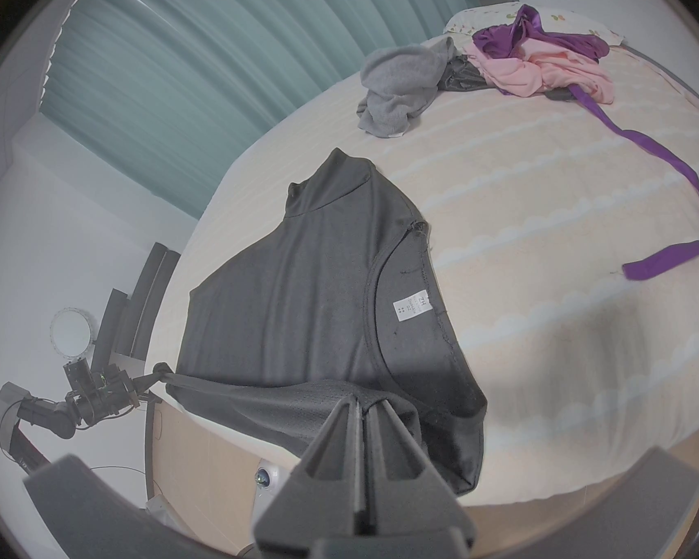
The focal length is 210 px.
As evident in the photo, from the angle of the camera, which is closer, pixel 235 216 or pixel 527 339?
pixel 527 339

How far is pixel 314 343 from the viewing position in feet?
0.73

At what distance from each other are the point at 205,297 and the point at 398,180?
486 mm

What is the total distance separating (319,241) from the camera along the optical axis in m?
0.29

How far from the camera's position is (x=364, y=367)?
180mm

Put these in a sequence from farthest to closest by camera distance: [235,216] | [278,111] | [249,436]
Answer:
1. [278,111]
2. [235,216]
3. [249,436]

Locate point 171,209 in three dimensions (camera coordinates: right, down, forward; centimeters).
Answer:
(-209.9, -84.0, 200.6)

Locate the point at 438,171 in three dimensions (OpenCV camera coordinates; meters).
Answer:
(0.111, -0.136, 0.238)

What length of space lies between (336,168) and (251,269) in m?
0.24

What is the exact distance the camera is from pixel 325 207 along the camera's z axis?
0.32 meters

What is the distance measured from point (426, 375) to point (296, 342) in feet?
0.49

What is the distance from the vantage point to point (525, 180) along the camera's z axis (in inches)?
6.65

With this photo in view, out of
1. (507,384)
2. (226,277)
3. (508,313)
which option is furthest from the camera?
(226,277)

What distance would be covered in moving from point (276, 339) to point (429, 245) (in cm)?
21.2

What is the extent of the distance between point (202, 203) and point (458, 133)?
2617mm

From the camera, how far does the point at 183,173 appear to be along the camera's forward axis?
1.66 m

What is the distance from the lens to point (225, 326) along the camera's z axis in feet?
1.13

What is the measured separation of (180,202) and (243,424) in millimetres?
2742

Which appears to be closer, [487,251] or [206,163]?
[487,251]

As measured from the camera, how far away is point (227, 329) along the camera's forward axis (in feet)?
1.10

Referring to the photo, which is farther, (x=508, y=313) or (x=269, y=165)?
(x=269, y=165)

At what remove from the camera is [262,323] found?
0.29m

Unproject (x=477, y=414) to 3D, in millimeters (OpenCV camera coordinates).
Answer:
(88, 92, 115)
